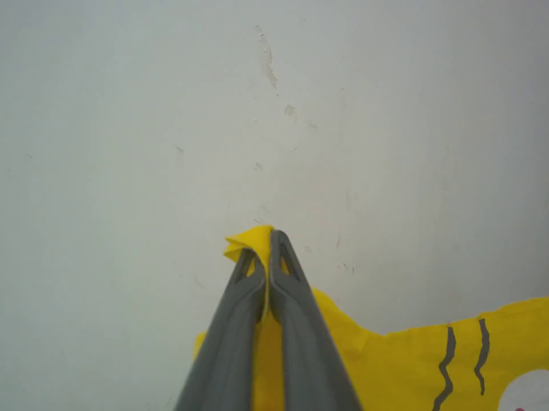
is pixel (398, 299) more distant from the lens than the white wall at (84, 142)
yes
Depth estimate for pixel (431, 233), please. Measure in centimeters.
56.2 centimeters
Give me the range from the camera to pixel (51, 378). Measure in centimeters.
45.5 centimeters
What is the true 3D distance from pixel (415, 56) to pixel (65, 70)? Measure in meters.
0.537 meters
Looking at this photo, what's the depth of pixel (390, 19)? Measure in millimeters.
441 millimeters
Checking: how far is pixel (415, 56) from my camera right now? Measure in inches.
18.5 inches
